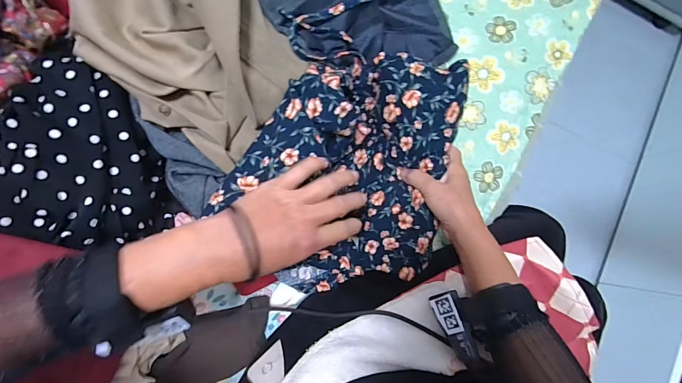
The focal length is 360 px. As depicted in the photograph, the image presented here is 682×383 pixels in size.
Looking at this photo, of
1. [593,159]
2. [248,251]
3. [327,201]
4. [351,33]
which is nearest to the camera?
[248,251]

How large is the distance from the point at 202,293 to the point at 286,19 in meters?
0.343

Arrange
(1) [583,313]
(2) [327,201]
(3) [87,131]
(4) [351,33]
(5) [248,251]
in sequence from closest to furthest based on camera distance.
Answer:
(5) [248,251], (2) [327,201], (3) [87,131], (1) [583,313], (4) [351,33]

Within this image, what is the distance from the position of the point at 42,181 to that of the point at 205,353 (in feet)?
0.828

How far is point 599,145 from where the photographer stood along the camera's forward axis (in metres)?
1.149

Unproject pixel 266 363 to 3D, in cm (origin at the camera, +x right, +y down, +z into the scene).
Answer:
(-8.2, 18.8, 39.1)

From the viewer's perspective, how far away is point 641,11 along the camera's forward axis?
1.106 m

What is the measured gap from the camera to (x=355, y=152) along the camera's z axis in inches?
18.18

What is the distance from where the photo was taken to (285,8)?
0.426m

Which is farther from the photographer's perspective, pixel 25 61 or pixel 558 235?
pixel 558 235

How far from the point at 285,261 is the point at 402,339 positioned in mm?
175

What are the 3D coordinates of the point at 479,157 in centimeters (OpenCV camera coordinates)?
(19.6, -4.9, 50.7)

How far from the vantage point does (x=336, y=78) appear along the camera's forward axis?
1.210ft

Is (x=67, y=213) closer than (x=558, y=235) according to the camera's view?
Yes

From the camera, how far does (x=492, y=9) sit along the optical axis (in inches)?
21.15

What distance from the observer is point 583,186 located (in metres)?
1.140

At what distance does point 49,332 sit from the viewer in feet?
0.683

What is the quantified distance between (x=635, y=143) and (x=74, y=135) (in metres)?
1.321

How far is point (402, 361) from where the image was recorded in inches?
14.20

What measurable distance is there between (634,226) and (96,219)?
1160mm

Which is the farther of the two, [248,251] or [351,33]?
[351,33]

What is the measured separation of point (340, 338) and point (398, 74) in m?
0.298

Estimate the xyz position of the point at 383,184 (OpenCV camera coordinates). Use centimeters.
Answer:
(5.4, -0.9, 45.8)
